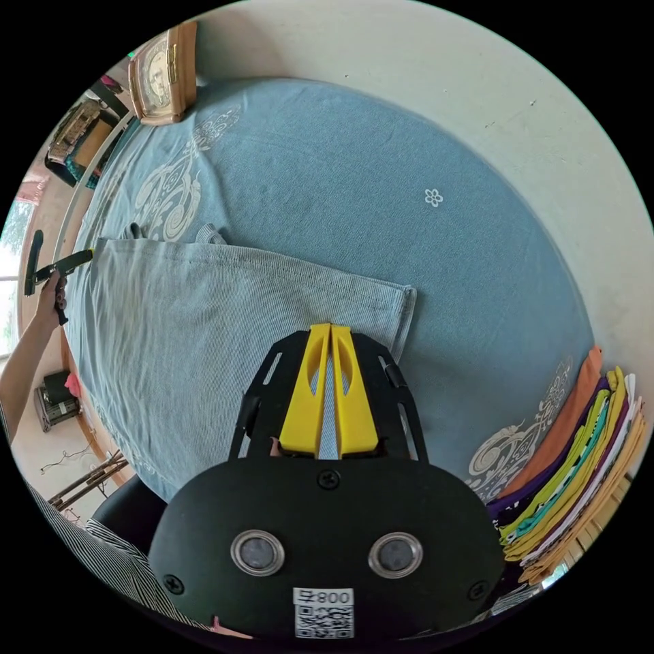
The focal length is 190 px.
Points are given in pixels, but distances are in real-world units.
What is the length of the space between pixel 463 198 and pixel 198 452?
601 mm

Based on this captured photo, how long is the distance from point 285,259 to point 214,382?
0.669 feet

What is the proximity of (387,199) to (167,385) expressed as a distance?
45.9 centimetres

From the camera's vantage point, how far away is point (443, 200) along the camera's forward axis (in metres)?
0.202

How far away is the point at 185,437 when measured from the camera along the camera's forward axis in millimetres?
258

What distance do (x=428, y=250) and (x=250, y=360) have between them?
277mm

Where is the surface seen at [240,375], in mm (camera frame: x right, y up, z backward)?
(-123, -59, -245)

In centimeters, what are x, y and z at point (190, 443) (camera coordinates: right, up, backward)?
(-25.2, -19.9, -25.8)

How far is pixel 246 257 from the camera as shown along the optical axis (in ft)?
0.701

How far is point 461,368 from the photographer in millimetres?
231

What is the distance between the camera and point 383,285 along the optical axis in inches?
8.66

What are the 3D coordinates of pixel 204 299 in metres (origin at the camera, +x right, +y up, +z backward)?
(-0.179, 0.048, -0.238)

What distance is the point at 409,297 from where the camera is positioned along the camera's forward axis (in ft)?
0.723

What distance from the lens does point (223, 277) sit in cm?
22.8

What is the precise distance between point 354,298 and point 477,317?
179 millimetres

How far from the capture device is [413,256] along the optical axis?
0.723 ft

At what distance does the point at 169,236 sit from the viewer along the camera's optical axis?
0.254m

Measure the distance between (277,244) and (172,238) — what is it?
0.732 feet
